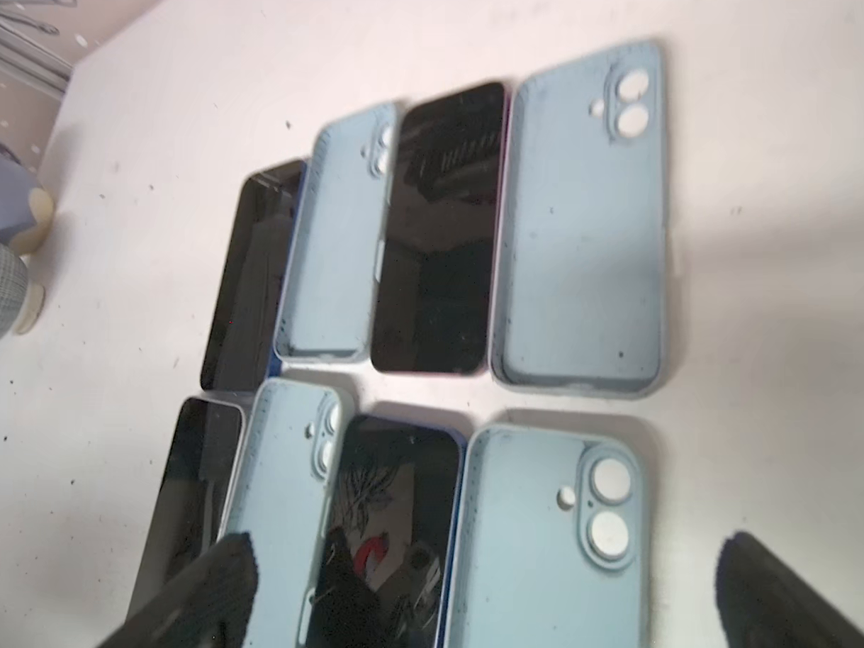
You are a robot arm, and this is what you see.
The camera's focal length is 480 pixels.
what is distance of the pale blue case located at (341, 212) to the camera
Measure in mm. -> 300 mm, roughly.
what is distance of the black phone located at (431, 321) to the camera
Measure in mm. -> 240 mm, roughly.
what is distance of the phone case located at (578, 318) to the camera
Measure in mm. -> 206 mm, roughly.
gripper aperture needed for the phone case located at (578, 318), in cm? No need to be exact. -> 8 cm
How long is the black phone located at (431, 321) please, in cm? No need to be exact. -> I'd say 15 cm.
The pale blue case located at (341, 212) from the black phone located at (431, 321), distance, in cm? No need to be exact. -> The distance is about 11 cm.
